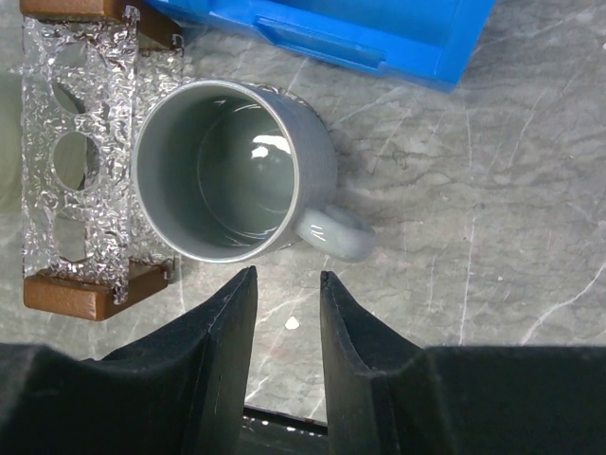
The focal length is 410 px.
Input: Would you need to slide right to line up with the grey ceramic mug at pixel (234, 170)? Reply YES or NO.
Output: NO
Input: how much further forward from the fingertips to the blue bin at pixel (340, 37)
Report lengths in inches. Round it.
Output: Still 5in.
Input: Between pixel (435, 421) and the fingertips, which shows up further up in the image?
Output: In the image, the fingertips appear further up.
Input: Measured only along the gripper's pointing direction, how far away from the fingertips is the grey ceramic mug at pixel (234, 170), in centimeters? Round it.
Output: Estimated 13cm.
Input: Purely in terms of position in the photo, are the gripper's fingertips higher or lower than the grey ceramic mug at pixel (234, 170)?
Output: In the photo, the gripper's fingertips appear lower than the grey ceramic mug at pixel (234, 170).
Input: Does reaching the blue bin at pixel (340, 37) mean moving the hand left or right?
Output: The blue bin at pixel (340, 37)? right.
